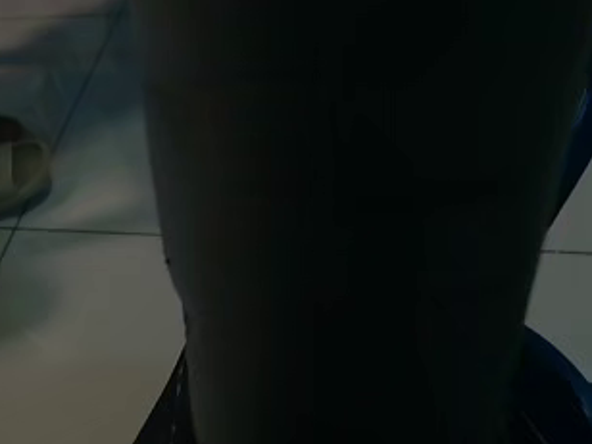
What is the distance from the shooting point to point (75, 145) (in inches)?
46.88

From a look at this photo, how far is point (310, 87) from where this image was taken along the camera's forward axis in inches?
2.44

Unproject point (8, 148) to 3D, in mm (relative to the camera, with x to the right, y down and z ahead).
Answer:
(-407, -103, 1089)

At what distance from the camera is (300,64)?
0.061 m

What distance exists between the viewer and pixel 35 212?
110.2 centimetres

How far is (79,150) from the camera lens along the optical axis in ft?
3.868

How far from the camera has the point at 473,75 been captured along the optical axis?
0.061 m

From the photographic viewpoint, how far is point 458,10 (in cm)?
5.7

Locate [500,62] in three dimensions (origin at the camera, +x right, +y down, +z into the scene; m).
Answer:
(0.015, -0.012, 0.060)

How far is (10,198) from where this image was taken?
1.072 m

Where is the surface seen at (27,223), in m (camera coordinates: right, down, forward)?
(-0.377, 0.003, 1.085)

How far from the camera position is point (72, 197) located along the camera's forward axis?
111.2 centimetres
